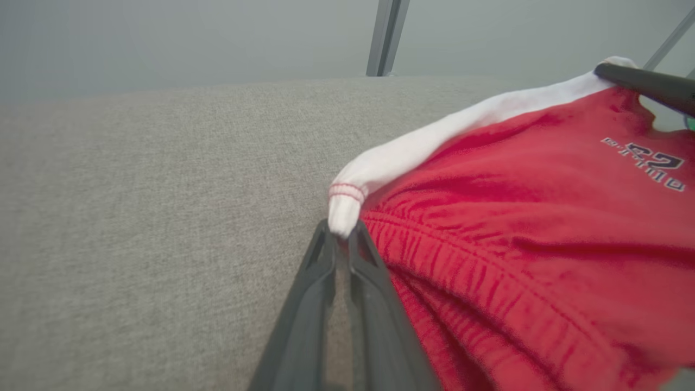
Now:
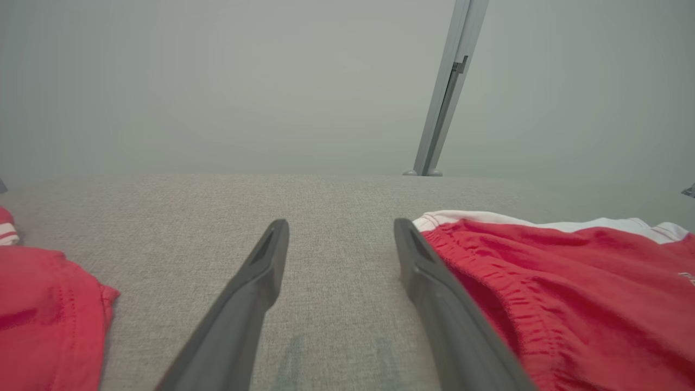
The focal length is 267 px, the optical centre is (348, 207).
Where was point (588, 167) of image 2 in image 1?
[546, 64]
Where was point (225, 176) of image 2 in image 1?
[85, 96]
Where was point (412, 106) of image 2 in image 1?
out of view
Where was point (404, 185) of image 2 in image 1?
[365, 88]
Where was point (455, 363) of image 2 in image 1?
on the gripper
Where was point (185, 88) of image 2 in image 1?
out of view
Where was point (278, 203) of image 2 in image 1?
[176, 130]
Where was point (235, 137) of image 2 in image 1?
[117, 42]
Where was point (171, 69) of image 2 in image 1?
out of view
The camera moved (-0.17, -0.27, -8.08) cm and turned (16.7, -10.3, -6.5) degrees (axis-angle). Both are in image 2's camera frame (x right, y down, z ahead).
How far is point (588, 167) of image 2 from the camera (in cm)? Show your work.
Match in image 1: (546, 64)
Lens distortion: too large to triangulate
Estimated depth ≈ 75.5 cm
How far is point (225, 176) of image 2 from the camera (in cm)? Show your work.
Match in image 1: (85, 96)
Lens distortion: too large to triangulate
Estimated depth ≈ 31.8 cm
